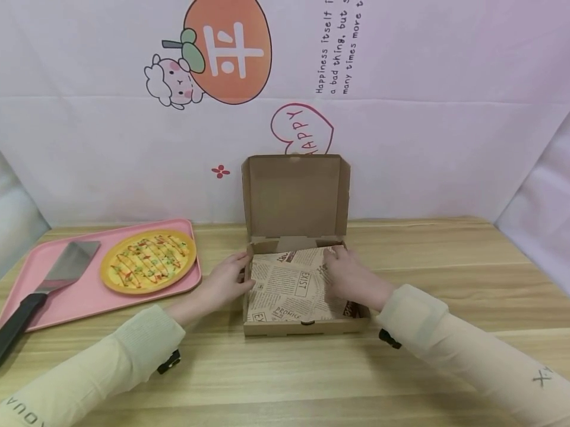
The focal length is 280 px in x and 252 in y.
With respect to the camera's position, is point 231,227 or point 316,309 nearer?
point 316,309

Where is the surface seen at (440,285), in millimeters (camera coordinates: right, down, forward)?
(275, 143, 508)

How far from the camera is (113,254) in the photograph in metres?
0.537

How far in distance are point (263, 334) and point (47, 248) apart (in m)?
0.485

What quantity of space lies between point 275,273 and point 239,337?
137mm

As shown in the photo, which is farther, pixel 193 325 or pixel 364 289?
pixel 193 325

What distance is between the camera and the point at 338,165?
54.3cm

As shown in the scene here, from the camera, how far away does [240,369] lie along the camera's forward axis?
0.383 m

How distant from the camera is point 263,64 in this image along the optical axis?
423 mm

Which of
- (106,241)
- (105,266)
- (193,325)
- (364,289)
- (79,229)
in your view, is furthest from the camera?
(79,229)

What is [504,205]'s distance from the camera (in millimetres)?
631

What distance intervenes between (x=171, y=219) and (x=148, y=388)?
366mm

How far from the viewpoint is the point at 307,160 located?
53.9 cm

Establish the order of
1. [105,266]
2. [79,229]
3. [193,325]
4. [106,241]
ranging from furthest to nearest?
1. [79,229]
2. [106,241]
3. [105,266]
4. [193,325]

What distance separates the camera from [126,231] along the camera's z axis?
59.0 cm

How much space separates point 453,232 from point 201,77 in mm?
597

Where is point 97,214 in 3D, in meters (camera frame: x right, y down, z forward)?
(-0.413, 0.003, 0.611)

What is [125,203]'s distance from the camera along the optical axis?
59.4 cm

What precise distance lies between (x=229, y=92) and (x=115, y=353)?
415 mm

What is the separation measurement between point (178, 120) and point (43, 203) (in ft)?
1.211

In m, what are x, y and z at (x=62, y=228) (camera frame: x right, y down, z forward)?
(-0.504, 0.038, 0.628)

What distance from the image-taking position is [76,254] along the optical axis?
2.244ft

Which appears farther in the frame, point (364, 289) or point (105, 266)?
point (105, 266)
